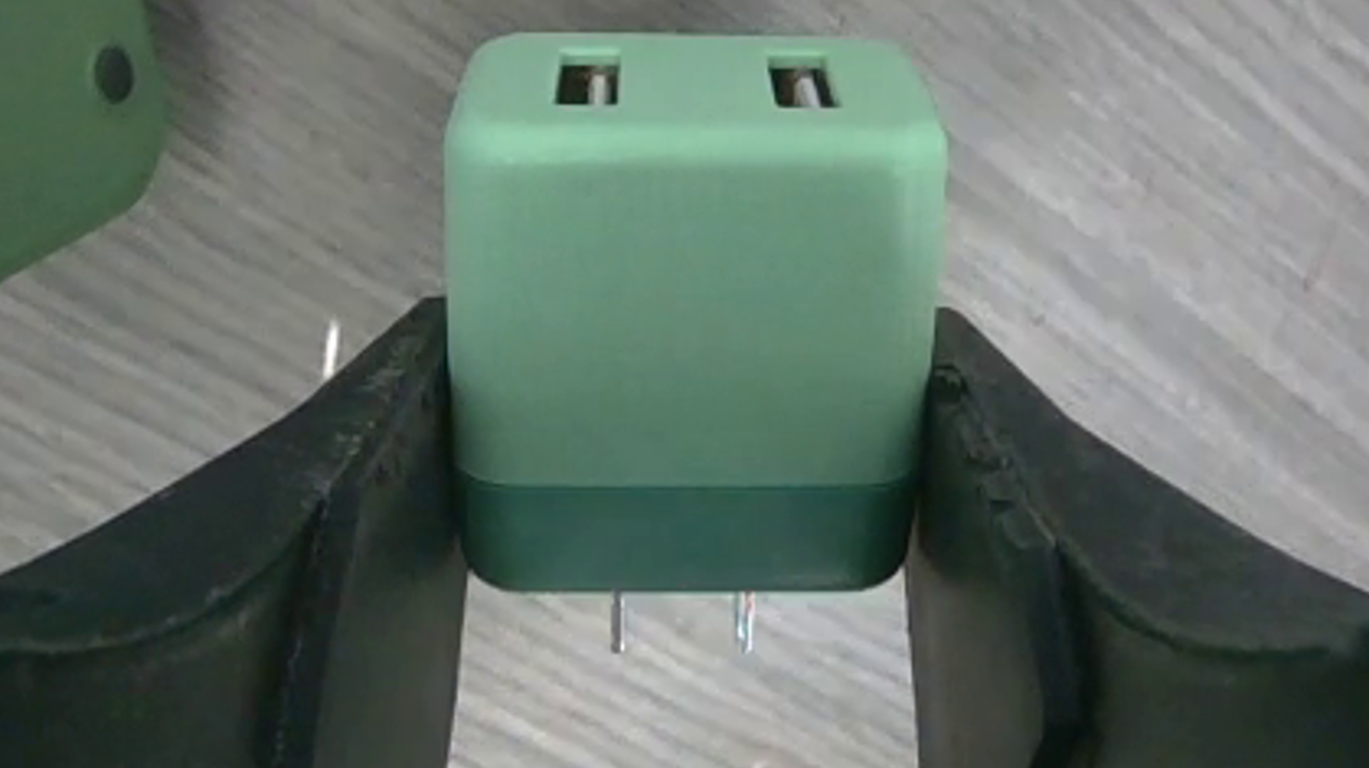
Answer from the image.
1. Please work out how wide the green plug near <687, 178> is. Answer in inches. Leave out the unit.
1.6
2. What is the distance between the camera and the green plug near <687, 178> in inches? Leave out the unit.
4.5
